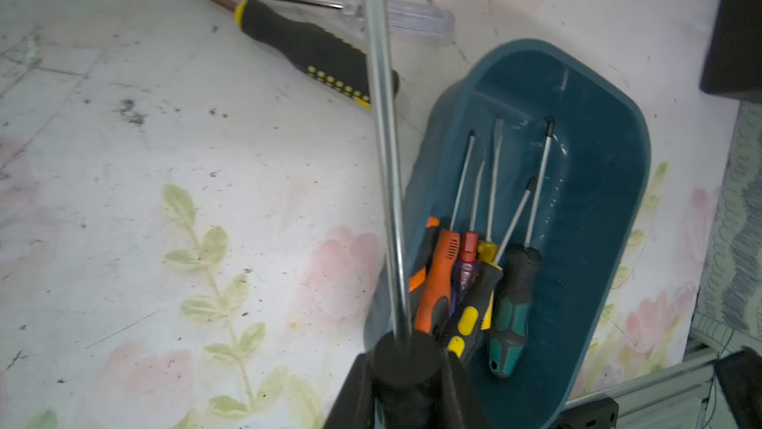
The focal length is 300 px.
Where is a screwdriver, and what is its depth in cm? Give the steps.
Position in the image: (509, 332)
Edge pixels: (499, 377), (552, 118)
Apparent size = sqrt((552 - 499)**2 + (377 - 118)**2) = 264 px
True size ~ 20.6 cm
Depth = focal length * true size / apparent size = 300 * 20.6 / 264 = 23.4 cm
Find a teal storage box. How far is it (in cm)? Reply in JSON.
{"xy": [527, 83], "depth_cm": 20.7}
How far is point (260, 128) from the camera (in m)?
0.18
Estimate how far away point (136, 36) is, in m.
0.16
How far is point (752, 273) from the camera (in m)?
0.38
